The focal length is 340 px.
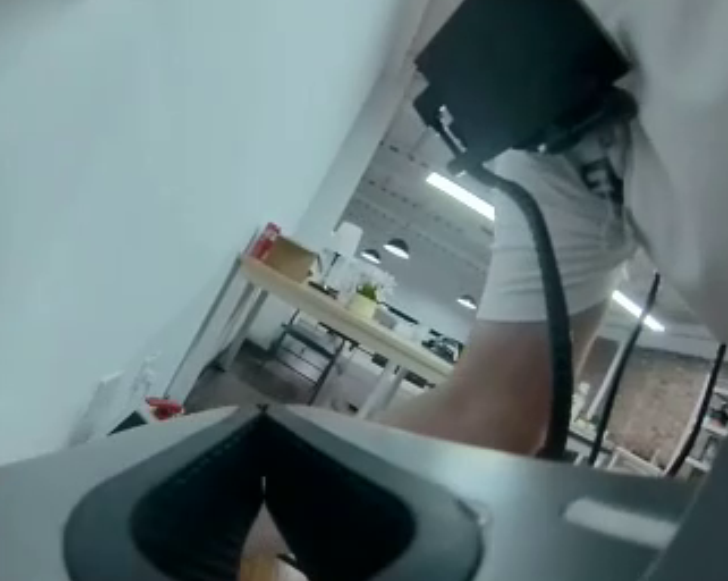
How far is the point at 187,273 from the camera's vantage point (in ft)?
1.93

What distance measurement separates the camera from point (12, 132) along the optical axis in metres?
0.14

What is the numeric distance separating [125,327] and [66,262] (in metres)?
0.23

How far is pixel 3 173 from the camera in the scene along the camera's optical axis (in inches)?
5.80

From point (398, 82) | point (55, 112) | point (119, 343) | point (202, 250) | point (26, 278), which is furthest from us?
point (398, 82)

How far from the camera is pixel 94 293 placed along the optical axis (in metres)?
0.33

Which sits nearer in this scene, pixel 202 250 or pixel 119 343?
pixel 119 343

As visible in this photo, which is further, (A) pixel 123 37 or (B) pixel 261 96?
(B) pixel 261 96

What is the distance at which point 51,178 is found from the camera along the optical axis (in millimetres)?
193

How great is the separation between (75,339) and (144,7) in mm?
389

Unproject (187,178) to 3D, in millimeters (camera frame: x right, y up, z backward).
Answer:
(-237, 153, -405)

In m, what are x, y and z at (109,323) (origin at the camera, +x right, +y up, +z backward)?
(-0.358, -0.057, -0.405)

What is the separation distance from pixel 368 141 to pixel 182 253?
1571mm

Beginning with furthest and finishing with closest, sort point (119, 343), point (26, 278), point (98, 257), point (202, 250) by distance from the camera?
point (202, 250) > point (119, 343) > point (98, 257) > point (26, 278)

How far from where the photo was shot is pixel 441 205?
341.6cm

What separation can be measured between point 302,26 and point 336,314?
0.66 m

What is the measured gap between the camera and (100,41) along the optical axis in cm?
16.5

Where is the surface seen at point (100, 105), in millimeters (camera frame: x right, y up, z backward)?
(-212, 153, -202)

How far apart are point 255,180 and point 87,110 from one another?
1.600 ft

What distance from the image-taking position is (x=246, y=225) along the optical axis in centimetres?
79.2

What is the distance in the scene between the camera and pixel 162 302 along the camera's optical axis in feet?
1.81

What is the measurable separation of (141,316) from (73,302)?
0.20 meters
